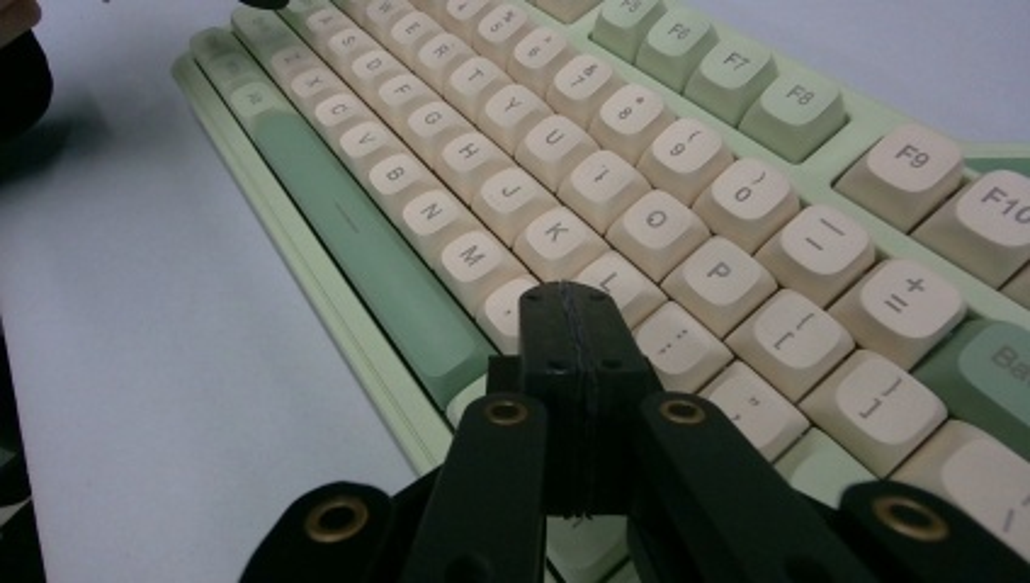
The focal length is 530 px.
Would the space bar go between two walls 3.3 cm apart? Yes or no?
Yes.
I need the actual distance from the keyboard at x=482, y=149 to the space bar at x=445, y=348, not the on-screen one. I need it in centimeters. Round it. Just the number.
6
